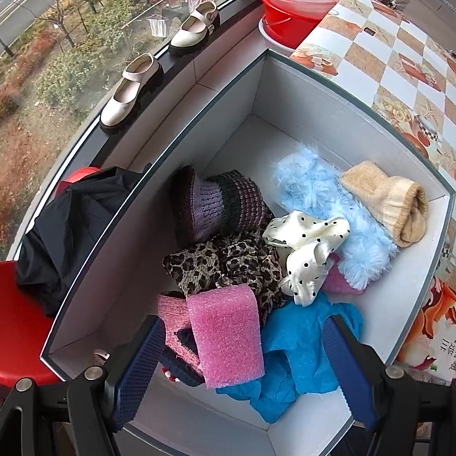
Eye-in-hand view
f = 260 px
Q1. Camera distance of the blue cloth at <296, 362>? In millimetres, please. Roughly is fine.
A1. 177

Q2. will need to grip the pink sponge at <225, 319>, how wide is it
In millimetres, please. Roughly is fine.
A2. 41

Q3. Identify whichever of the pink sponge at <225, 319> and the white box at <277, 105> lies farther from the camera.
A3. white box

